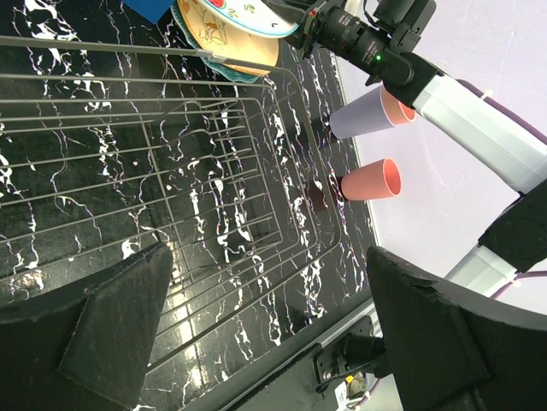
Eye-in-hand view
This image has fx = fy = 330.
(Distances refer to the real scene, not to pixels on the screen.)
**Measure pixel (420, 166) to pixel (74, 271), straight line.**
731 millimetres

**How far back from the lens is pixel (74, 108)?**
351 millimetres.

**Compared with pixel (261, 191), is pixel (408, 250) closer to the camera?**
no

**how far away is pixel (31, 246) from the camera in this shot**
The depth is 303 millimetres.

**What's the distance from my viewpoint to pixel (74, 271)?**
Close to 325 millimetres.

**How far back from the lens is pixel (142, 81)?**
Maybe 414 millimetres.

